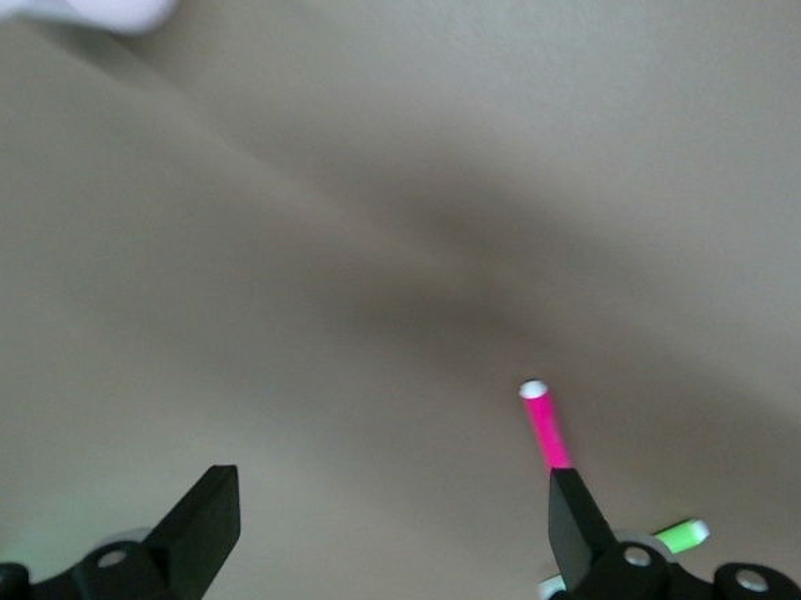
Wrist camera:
end effector tip to the pink marker seen at column 535, row 390 distance: 20.3 cm
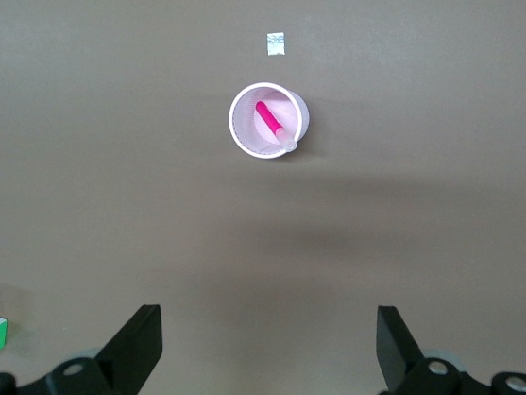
end effector tip to the pink marker seen at column 287, row 143 distance: 26.9 cm
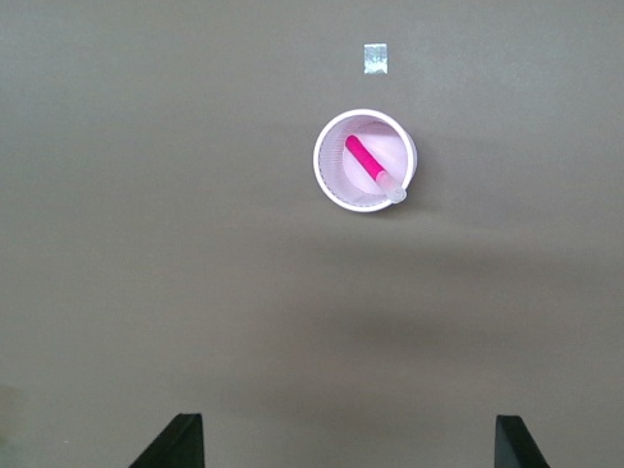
end effector tip to the pink marker seen at column 394, row 192 distance: 27.0 cm
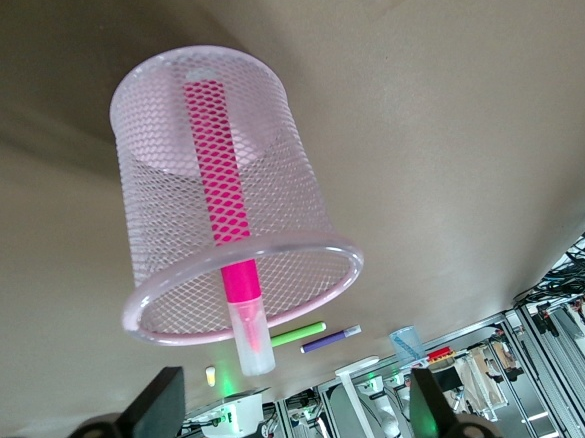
end effector tip to the pink marker seen at column 205, row 96 distance: 11.8 cm
